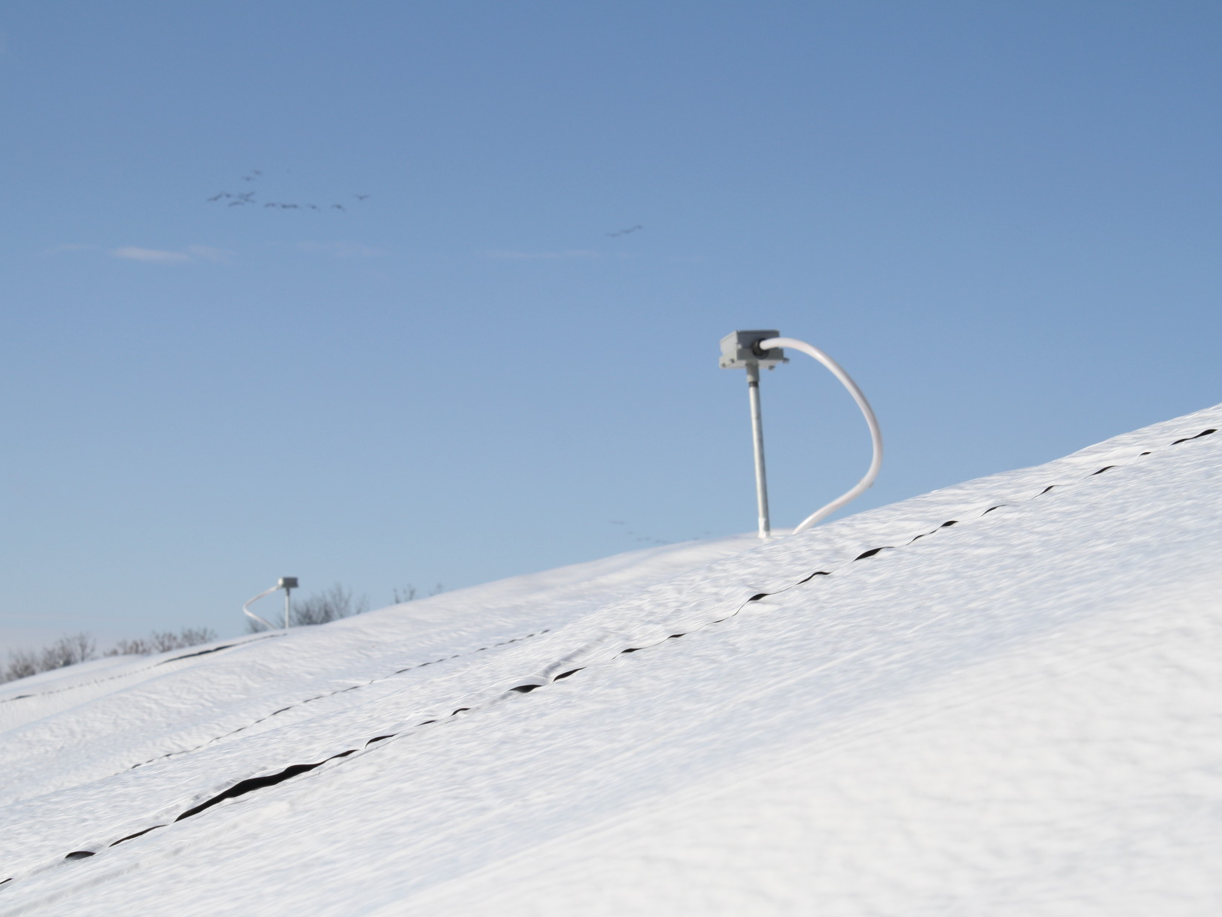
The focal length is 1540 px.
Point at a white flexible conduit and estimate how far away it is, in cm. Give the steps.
Pixel: (865, 413)
Edge pixels: (809, 343), (855, 496)
Apparent span = sqrt((855 - 809)**2 + (496 - 343)**2) = 160 px
Real span ~ 50.0 cm
Distance from the camera = focal length * real span / apparent span = 1540 * 50.0 / 160 = 481.2 cm
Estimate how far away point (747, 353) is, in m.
5.546
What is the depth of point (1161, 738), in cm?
199.2
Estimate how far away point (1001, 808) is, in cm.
198.8
